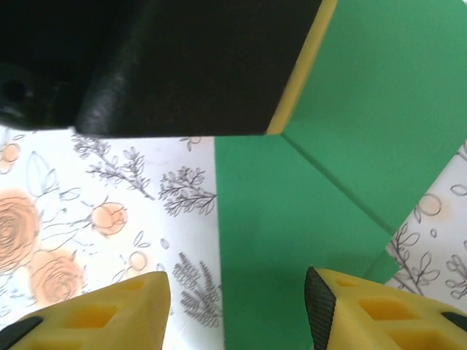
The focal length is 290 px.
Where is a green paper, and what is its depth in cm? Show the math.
Position in the image: (287, 222)
Edges: (221, 245), (388, 237)
Size in pixels = √((388 − 221)² + (245 − 237)²) = 167 px
Physical size ≈ 7.2 cm
Depth = focal length × physical size / size in pixels = 290 × 7.2 / 167 = 12.5 cm
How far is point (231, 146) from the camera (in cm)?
13.7
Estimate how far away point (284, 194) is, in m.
0.129
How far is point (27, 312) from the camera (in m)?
0.135
